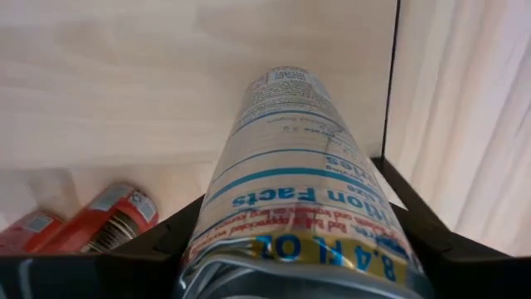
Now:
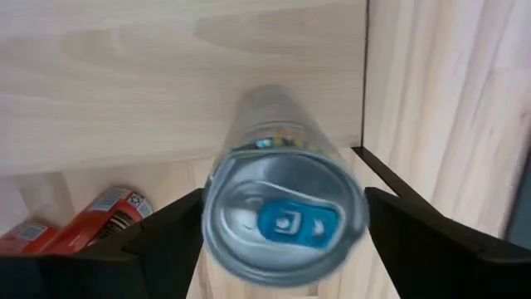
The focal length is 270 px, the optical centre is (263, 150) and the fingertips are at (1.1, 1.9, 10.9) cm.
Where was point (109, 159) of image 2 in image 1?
[107, 159]
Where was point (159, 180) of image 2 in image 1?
[163, 180]
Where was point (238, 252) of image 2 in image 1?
out of view
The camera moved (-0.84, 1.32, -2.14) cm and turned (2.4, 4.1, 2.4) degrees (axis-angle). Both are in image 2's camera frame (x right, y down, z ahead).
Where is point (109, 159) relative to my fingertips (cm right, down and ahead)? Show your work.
In image 1: (107, 159)
Lens distortion: small
Corrected for the turn = (107, 159) rotated by (-2.4, -4.1, -2.4) degrees = (80, 178)
Shift in x = 80 - 109 = -29 px
Pixels from centre = 80 - 263 = -183 px
Depth = (focal length × move right - pixels from centre × move ahead) / shift = (270 × (-0.84) - (-183) × (-2.14)) / (-29) = (-226.8 - 391.62) / (-29) = -618.42 / (-29) = 21.3 cm
Right of the camera ≈ -12.3 cm
Down from the camera ≈ 0.7 cm
From the fingertips = (right, down, depth) - fingertips = (-12.3, 0.7, 21.3) - (1.1, 1.9, 10.9) = (-13.4, -1.2, 10.4) cm
Between the fingers? no
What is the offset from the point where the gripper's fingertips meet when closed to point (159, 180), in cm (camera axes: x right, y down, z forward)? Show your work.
In image 1: (163, 180)
Lens distortion: small
Corrected for the turn = (163, 180) rotated by (-2.4, -4.1, -2.4) degrees = (141, 197)
Shift in x = 141 - 159 = -18 px
Pixels from centre = 141 - 263 = -122 px
Depth = (focal length × move right - pixels from centre × move ahead) / shift = (270 × (-0.84) - (-122) × (-2.14)) / (-18) = (-226.8 - 261.08) / (-18) = -487.88 / (-18) = 27.1 cm
Right of the camera = (x - centre x) × depth / focal length = (159 - 263) × 27.1 / 270 = -10.4 cm
Down from the camera = (y - centre y) × depth / focal length = (180 - 150) × 27.1 / 270 = 3.0 cm
From the fingertips = (right, down, depth) - fingertips = (-10.4, 3.0, 27.1) - (1.1, 1.9, 10.9) = (-11.5, 1.1, 16.2) cm
Between the fingers? no
